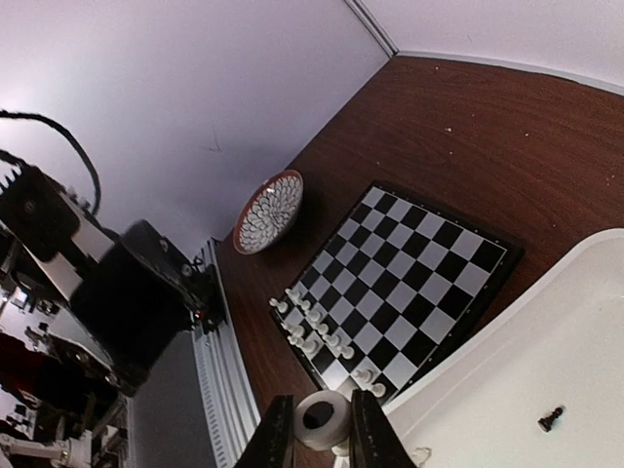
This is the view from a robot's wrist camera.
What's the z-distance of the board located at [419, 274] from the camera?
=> Roughly 38.3 cm.
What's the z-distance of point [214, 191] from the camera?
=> Roughly 83.0 cm.
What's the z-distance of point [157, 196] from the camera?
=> Roughly 76.9 cm.
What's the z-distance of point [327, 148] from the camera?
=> Roughly 72.8 cm.
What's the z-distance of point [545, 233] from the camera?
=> Roughly 30.9 cm.
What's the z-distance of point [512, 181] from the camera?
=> Roughly 37.1 cm.
